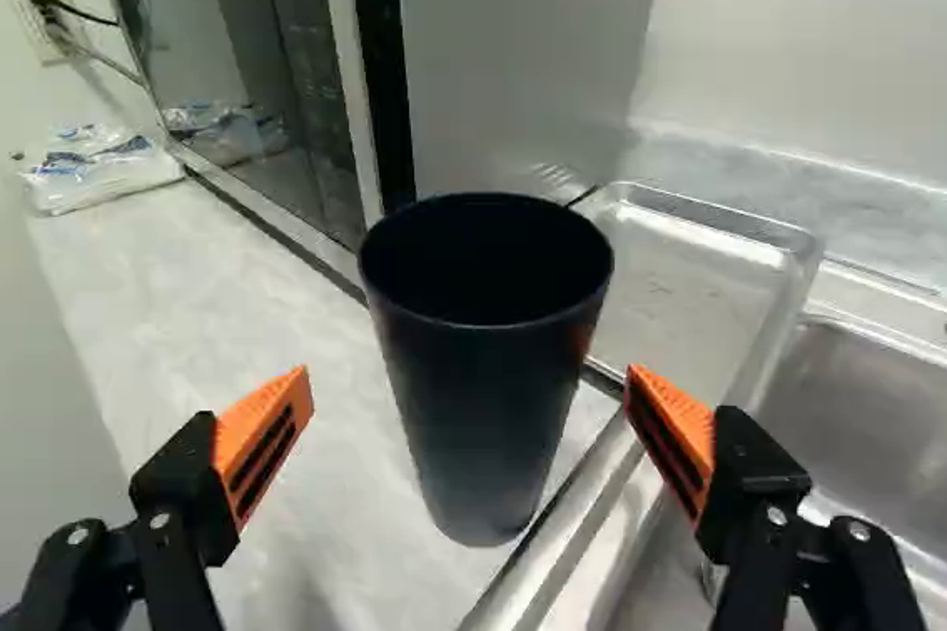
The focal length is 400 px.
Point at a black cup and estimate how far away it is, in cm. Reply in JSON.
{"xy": [485, 284], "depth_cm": 19.5}
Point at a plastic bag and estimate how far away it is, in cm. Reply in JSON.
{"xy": [91, 164], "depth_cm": 55.5}
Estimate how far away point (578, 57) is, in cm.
35.4
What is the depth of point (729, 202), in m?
0.479
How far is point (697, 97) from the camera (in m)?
0.479
